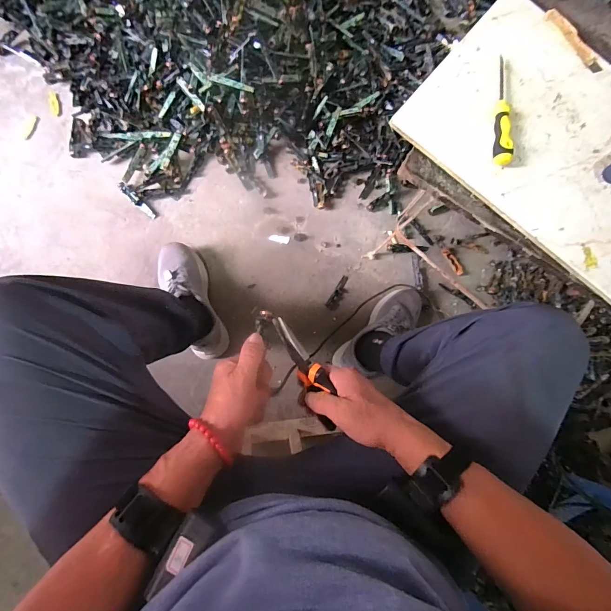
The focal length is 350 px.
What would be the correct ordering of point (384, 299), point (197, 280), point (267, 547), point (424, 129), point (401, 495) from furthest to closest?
1. point (384, 299)
2. point (197, 280)
3. point (424, 129)
4. point (401, 495)
5. point (267, 547)

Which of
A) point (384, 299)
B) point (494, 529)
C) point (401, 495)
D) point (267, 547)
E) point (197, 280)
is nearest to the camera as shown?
point (267, 547)

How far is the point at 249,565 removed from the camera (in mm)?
263

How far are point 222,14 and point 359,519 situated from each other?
931mm

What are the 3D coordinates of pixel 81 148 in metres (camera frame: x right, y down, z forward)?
(-0.504, -0.354, 0.793)

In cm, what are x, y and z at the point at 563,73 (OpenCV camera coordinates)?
(34.5, -31.0, 47.1)

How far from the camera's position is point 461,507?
32.4 centimetres

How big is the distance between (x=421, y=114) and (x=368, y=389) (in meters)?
0.345

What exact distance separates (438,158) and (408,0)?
2.635ft

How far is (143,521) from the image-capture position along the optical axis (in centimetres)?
29.0

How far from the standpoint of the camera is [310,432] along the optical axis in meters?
0.752

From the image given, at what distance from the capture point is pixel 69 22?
75.8 centimetres

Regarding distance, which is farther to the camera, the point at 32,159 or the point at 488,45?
the point at 32,159

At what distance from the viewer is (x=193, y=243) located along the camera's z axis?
811 millimetres

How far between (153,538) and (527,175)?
565 mm

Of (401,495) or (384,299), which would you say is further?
(384,299)

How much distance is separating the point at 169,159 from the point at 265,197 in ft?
0.765

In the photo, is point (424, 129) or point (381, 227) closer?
point (424, 129)

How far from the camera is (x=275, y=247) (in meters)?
0.838

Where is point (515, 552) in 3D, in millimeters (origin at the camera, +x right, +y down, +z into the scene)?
(176, 206, 295)

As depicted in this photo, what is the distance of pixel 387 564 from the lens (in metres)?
0.281

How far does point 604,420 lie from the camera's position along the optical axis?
2.613 feet

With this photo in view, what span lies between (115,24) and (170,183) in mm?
332
